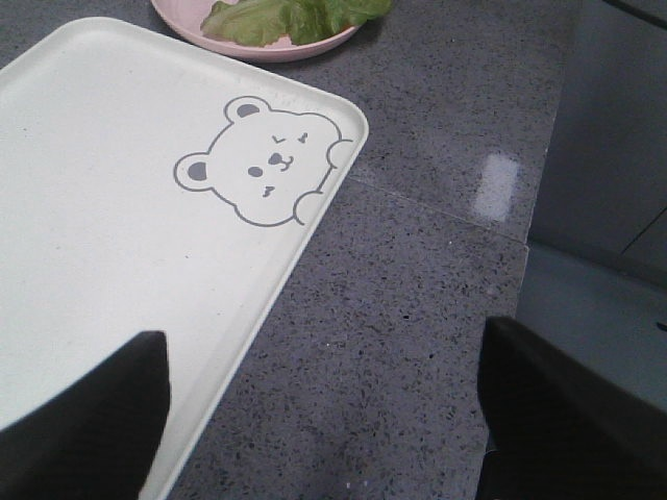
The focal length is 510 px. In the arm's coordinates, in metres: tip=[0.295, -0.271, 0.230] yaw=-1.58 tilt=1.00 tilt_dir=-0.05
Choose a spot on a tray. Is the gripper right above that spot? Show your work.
Tray: pixel (172, 172)
Going straight down, the gripper lands at: (290, 483)
Offset right in the picture ≈ -0.087 m
Offset up in the picture ≈ 0.191 m
Picture right, in the arm's axes = (cos(yaw), sin(yaw)) = (cos(-1.58), sin(-1.58)) = (-0.009, -1.000)
Picture up, in the arm's axes = (-sin(yaw), cos(yaw)) = (1.000, -0.009)
Move = offset right × picture right + offset up × picture up = -0.087 × (-0.009, -1.000) + 0.191 × (1.000, -0.009) = (0.192, 0.085) m
Goal = tip + move = (0.295, -0.271) + (0.192, 0.085) = (0.487, -0.186) m
Length of the move = √(0.192² + 0.085²) = 0.210 m
Lined up (within 0.02 m)? 0.210 ≥ 0.02, so no
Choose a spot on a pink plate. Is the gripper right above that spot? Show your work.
Pink plate: pixel (183, 16)
Going straight down, the gripper lands at: (290, 483)
Offset right in the picture ≈ -0.102 m
Offset up in the picture ≈ 0.360 m
Picture right, in the arm's axes = (cos(yaw), sin(yaw)) = (cos(-1.58), sin(-1.58)) = (-0.009, -1.000)
Picture up, in the arm's axes = (-sin(yaw), cos(yaw)) = (1.000, -0.009)
Move = offset right × picture right + offset up × picture up = -0.102 × (-0.009, -1.000) + 0.360 × (1.000, -0.009) = (0.361, 0.099) m
Goal = tip + move = (0.295, -0.271) + (0.361, 0.099) = (0.656, -0.172) m
Length of the move = √(0.361² + 0.099²) = 0.374 m
Lined up (within 0.02 m)? 0.374 ≥ 0.02, so no
